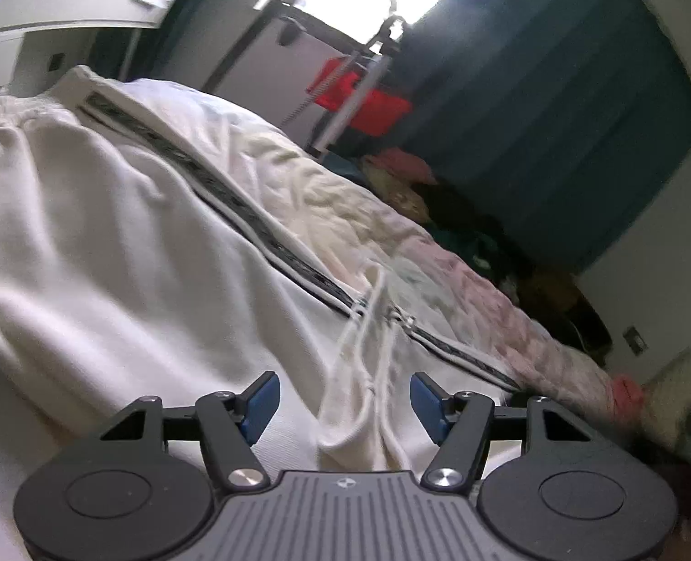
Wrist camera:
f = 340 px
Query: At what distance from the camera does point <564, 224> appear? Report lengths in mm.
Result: 1584 mm.
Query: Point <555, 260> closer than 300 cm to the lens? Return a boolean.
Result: True
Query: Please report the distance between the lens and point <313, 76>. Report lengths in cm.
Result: 141.4 cm.
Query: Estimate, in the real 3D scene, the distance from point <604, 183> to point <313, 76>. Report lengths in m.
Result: 1.635 m.
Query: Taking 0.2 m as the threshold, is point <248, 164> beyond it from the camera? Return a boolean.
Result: True
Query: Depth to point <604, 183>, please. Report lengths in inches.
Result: 56.0 in.
